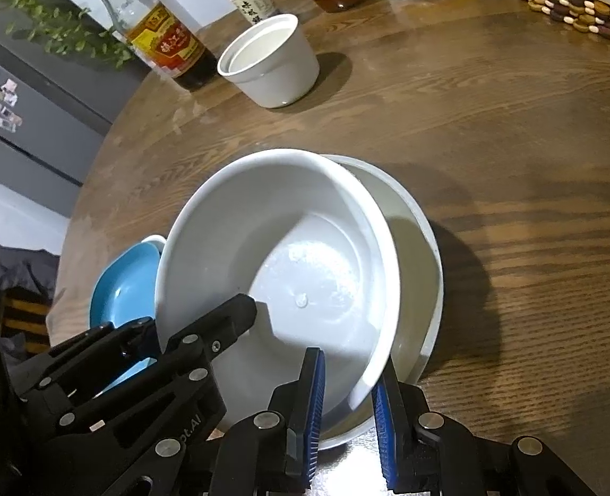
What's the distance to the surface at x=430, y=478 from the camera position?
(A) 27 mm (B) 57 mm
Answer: (B)
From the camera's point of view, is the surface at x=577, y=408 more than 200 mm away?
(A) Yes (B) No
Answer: (B)
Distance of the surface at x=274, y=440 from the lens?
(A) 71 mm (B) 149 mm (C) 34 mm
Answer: (A)
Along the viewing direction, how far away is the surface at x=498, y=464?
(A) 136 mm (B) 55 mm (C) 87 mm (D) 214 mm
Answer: (B)
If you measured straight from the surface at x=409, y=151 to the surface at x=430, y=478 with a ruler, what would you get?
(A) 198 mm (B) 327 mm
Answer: (A)
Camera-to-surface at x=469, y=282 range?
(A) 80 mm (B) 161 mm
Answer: (B)
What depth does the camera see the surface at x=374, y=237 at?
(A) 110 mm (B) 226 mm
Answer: (A)
